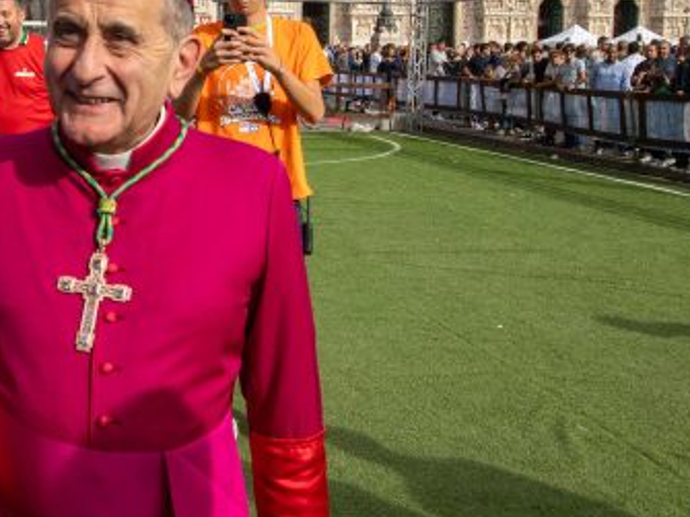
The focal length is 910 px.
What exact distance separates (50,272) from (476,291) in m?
6.30

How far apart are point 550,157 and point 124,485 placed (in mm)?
16083

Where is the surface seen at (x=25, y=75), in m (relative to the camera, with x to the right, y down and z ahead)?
(-2.05, -1.17, 5.57)

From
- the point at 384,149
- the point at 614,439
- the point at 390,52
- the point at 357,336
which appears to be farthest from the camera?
the point at 390,52

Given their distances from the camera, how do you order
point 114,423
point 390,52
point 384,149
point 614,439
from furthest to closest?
1. point 390,52
2. point 384,149
3. point 614,439
4. point 114,423

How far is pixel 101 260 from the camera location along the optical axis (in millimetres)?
1888

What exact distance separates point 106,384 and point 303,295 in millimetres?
491

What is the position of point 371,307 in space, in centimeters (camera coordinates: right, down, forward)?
(14, 35, 728)

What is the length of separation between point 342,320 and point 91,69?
515cm

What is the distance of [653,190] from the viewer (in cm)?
1372

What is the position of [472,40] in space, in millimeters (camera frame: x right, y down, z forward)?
(6075, -11059, 47831)

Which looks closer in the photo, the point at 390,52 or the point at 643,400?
the point at 643,400

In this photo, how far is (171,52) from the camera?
201 cm

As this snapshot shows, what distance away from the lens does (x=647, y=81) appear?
58.4 ft

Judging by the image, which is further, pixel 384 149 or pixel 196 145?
pixel 384 149

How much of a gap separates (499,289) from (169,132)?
6.22m

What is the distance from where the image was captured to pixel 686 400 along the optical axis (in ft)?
19.1

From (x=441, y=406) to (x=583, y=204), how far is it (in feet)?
24.3

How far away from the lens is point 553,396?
5.74 m

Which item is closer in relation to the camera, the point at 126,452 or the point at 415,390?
the point at 126,452

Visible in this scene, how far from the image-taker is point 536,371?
6.14 metres

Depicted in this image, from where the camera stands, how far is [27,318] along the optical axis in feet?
6.00

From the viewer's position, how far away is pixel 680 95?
49.1 feet
